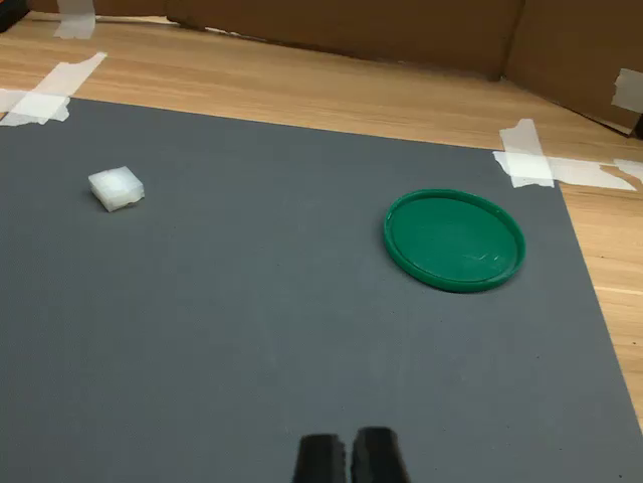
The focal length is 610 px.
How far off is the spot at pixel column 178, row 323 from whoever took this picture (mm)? 316 millimetres
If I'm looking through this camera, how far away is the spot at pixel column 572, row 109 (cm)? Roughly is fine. 53 centimetres
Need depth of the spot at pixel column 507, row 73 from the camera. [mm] 554 millimetres
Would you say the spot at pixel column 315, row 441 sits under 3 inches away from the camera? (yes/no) No
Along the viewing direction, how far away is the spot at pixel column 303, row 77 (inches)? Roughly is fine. 21 inches
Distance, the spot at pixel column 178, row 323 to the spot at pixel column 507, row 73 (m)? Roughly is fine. 0.39 metres
